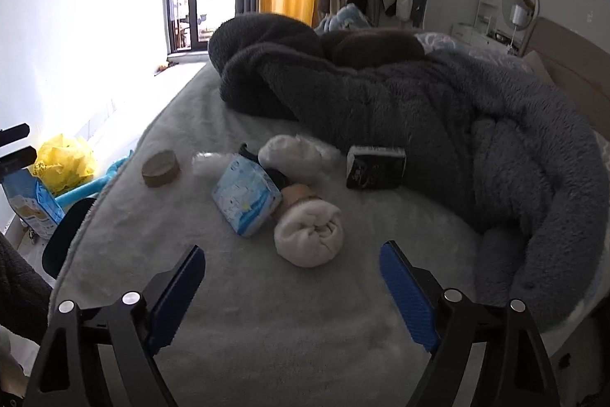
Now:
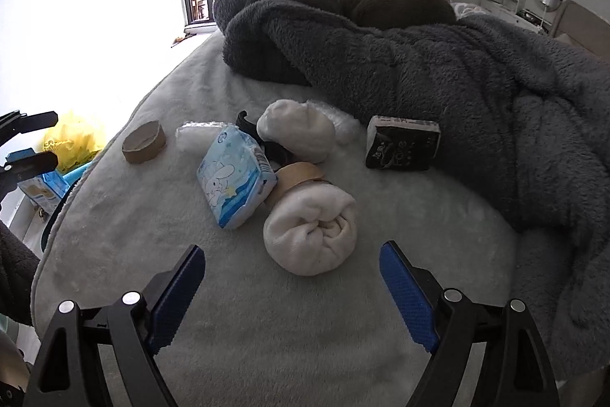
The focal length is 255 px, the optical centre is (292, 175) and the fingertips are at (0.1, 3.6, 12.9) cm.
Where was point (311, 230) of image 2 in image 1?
[310, 232]
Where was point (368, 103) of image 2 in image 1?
[347, 135]
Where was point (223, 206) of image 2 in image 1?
[241, 219]
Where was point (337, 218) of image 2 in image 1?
[328, 224]
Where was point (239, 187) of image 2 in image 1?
[253, 203]
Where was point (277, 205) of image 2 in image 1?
[283, 215]
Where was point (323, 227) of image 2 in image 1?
[318, 231]
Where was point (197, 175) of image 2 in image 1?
[213, 195]
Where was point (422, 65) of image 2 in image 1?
[392, 101]
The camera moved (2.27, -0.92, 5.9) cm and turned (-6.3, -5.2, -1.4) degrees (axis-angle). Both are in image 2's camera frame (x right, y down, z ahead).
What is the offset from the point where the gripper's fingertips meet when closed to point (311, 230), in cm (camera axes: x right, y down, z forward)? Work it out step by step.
Same point in image 1: (310, 232)
Lens distortion: small
Without the rotation = (310, 232) rotated by (6.3, 5.2, 1.4) degrees = (332, 204)
Parallax in y = 204 - 230 = -26 px
Pixels from centre = 204 - 175 = 29 px
Depth = (focal length * move down - pixels from centre * move ahead) / parallax = (255 * (-0.92) - 29 * 5.9) / (-26) = (-234.6 - 171.1) / (-26) = -405.7 / (-26) = 15.6 cm
Right of the camera = (x - centre x) * depth / focal length = (311 - 292) * 15.6 / 255 = 1.2 cm
Down from the camera = (y - centre y) * depth / focal length = (230 - 175) * 15.6 / 255 = 3.4 cm
From the fingertips = (right, down, depth) - fingertips = (1.2, 3.4, 15.6) - (0.1, 3.6, 12.9) = (1.1, -0.2, 2.7) cm
If I closed now, would that point be between the fingertips? no
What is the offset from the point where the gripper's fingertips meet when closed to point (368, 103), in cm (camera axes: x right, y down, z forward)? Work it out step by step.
Same point in image 1: (347, 135)
Lens distortion: small
Without the rotation = (347, 135) rotated by (6.3, 5.2, 1.4) degrees = (375, 106)
Parallax in x = 375 - 368 = 7 px, too small to triangulate
Depth ≈ 27.3 cm
Right of the camera ≈ 8.7 cm
Down from the camera ≈ -8.2 cm
From the fingertips = (right, down, depth) - fingertips = (8.7, -8.2, 27.3) - (0.1, 3.6, 12.9) = (8.6, -11.8, 14.4) cm
If I closed now, would that point be between the fingertips? no
